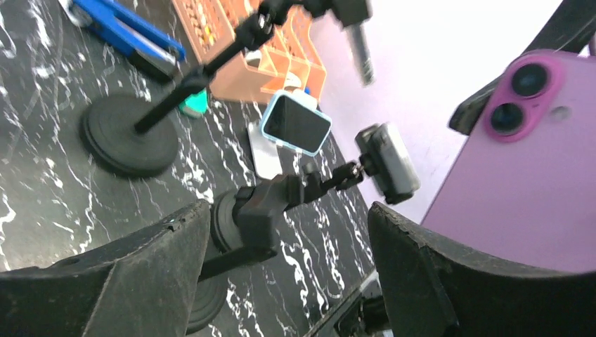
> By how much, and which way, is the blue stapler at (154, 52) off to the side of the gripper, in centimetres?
19 cm left.
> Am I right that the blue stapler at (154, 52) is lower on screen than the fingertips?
No.
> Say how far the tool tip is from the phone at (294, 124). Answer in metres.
Roughly 0.37 m.
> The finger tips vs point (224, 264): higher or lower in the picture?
Higher.
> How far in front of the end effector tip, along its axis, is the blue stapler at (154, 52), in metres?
Roughly 0.32 m.
